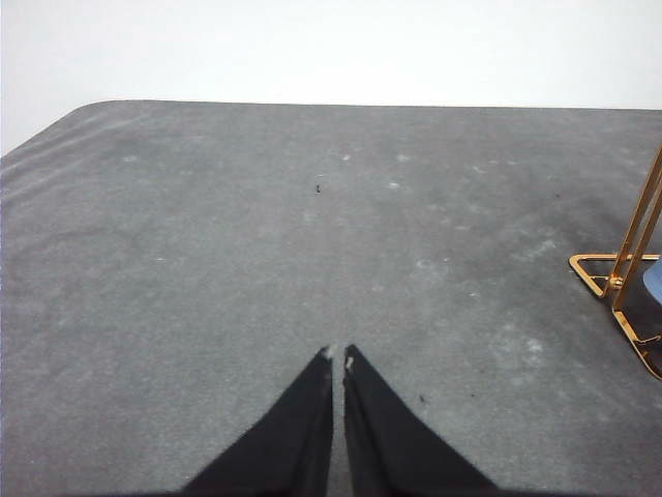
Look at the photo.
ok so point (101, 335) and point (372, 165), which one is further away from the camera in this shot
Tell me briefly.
Given point (101, 335) and point (372, 165), the farther one from the lens is point (372, 165).

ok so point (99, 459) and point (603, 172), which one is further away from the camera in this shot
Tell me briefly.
Given point (99, 459) and point (603, 172), the farther one from the lens is point (603, 172).

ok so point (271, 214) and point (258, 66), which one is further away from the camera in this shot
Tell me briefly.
Given point (271, 214) and point (258, 66), the farther one from the lens is point (258, 66).

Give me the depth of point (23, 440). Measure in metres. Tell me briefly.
From the lens, point (23, 440) is about 0.238 meters away.

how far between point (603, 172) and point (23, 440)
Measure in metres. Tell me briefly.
Measured point to point, point (603, 172) and point (23, 440) are 0.554 meters apart.

